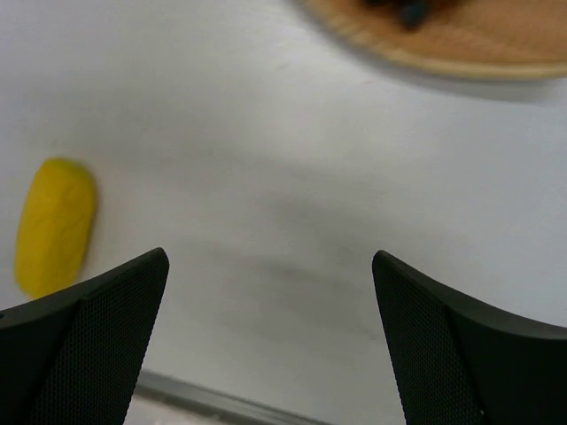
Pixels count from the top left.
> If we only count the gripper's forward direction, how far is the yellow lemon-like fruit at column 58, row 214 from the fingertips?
0.075 m.
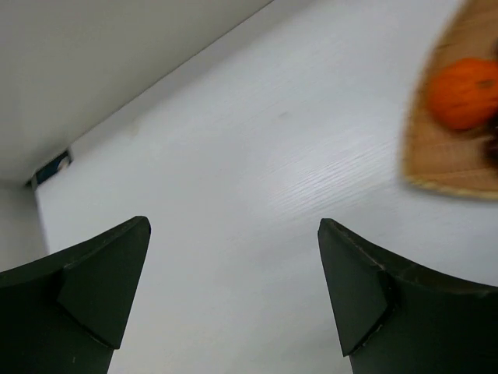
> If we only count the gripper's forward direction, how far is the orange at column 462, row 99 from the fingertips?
0.160 m.
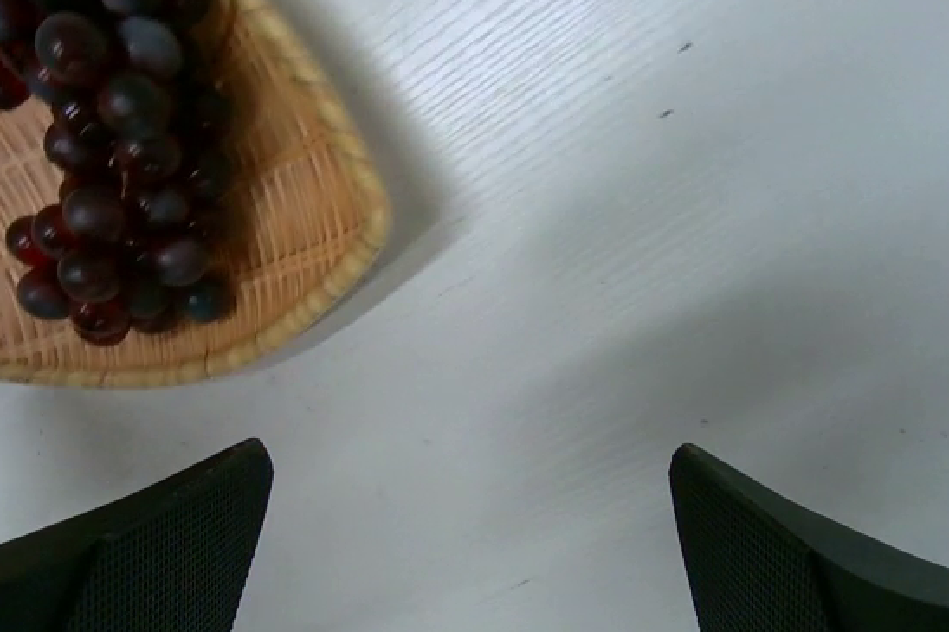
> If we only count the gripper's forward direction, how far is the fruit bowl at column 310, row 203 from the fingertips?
0.134 m.
